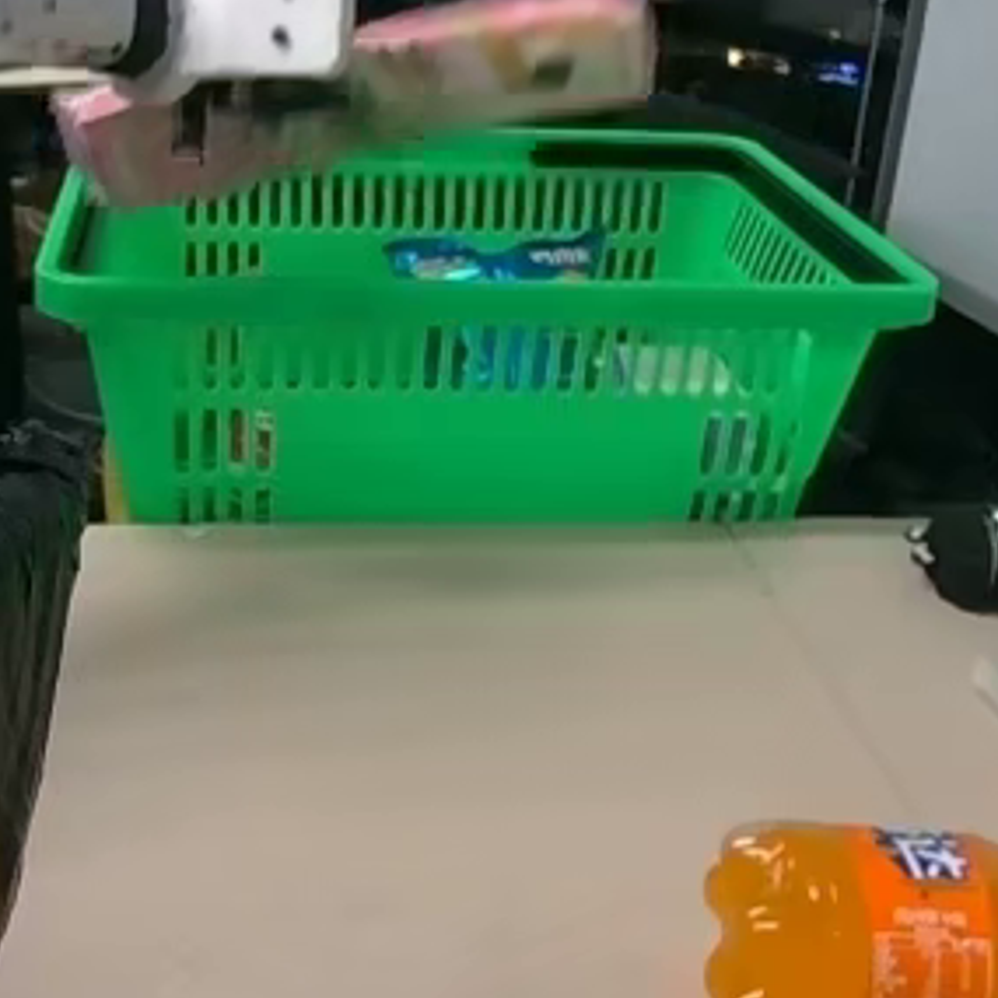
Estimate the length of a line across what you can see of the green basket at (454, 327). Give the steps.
True size ≈ 36.2 cm
Endpoints: (82, 327), (898, 327)
Apparent size = 898 − 82 = 816 px
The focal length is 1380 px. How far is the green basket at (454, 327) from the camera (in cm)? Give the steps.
Distance from the camera = focal length × true size ÷ apparent size = 1380 × 36.2 ÷ 816 = 61.2 cm
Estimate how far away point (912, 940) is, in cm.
34.1
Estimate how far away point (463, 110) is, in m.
0.563
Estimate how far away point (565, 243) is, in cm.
82.4
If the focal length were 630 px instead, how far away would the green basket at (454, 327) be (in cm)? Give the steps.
Distance from the camera = focal length × true size ÷ apparent size = 630 × 36.2 ÷ 816 = 27.9 cm
